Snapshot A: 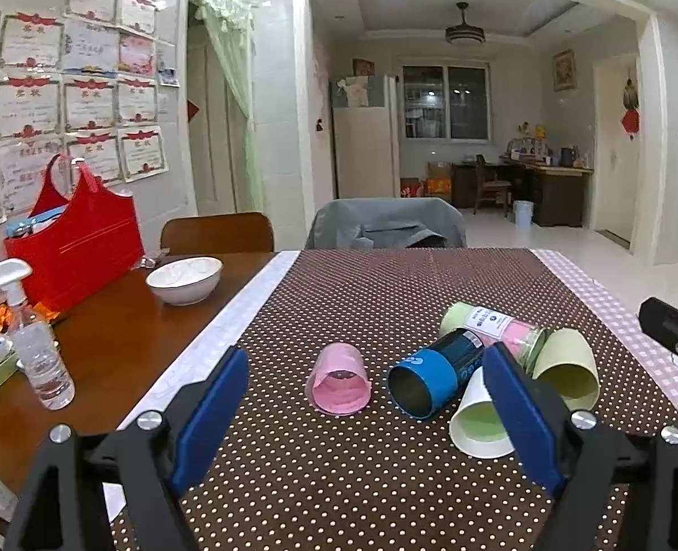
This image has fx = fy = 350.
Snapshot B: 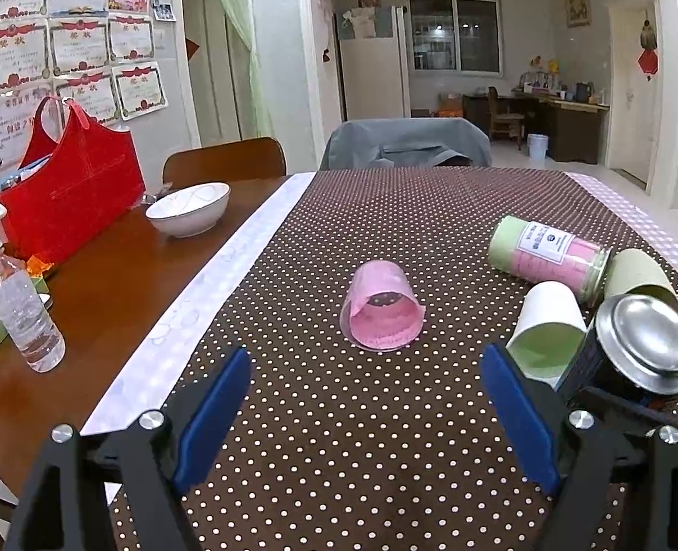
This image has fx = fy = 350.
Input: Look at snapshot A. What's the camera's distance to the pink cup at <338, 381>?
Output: 0.371 metres.
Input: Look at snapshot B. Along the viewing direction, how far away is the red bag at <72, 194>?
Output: 0.604 metres.
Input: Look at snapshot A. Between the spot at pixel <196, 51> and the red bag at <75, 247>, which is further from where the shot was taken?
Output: The spot at pixel <196, 51>.
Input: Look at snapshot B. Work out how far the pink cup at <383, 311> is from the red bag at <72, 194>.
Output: 0.749 metres.
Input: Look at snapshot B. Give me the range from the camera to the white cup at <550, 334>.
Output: 0.226 metres.
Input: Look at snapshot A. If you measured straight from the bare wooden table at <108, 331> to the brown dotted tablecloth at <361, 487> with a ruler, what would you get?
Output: 0.560 metres.
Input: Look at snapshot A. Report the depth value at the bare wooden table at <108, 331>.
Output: 0.565 metres.
